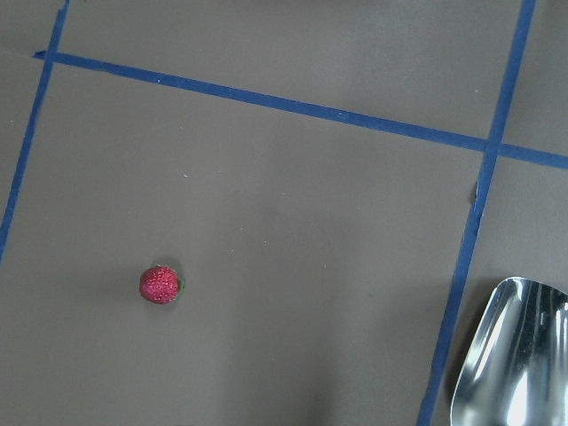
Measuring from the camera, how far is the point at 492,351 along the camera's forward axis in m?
0.302

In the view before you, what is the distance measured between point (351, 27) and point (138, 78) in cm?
19.3

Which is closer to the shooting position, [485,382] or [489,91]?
[485,382]

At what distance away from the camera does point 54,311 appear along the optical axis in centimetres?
37.1

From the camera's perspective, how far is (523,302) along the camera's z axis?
0.303 meters

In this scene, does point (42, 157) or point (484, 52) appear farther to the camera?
point (42, 157)

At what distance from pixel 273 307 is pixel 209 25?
0.824 feet

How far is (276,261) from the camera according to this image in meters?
0.343

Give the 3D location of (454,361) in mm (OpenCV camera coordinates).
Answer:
(132, 117, 319)

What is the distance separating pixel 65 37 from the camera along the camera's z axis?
381mm

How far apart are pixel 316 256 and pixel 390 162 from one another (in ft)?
0.317

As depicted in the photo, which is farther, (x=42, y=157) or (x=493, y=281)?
(x=42, y=157)

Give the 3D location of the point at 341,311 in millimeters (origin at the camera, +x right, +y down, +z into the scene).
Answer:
(46, 81, 333)

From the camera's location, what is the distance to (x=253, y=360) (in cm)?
34.2

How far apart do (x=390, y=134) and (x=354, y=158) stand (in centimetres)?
3.4

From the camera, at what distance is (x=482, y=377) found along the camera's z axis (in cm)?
30.1

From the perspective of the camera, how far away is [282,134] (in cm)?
34.6
